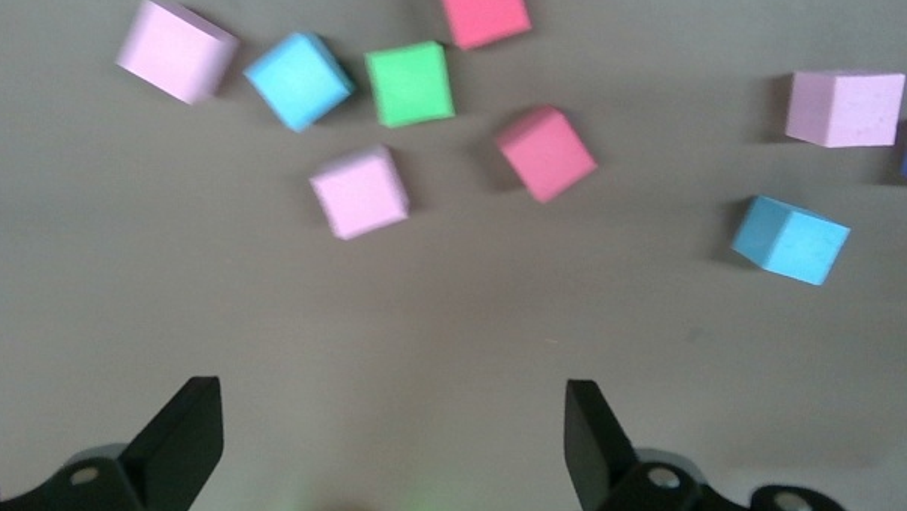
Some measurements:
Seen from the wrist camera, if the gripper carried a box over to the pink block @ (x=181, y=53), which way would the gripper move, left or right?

left

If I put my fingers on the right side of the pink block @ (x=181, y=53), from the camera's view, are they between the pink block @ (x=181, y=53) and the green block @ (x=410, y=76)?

yes

